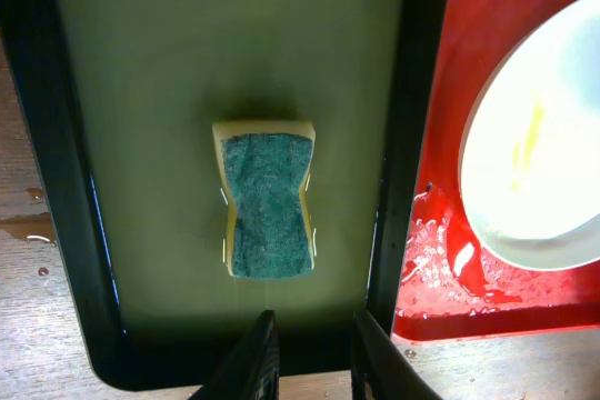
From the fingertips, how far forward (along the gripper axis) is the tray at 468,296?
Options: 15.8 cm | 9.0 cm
15.8 cm
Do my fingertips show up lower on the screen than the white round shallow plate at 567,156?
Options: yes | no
yes
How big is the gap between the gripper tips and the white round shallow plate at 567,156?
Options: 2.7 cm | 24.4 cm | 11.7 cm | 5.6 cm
24.4 cm
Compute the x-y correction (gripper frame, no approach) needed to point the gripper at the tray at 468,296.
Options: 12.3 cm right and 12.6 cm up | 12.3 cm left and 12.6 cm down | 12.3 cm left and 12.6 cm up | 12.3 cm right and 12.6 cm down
12.3 cm right and 12.6 cm down
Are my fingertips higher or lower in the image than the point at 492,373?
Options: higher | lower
higher
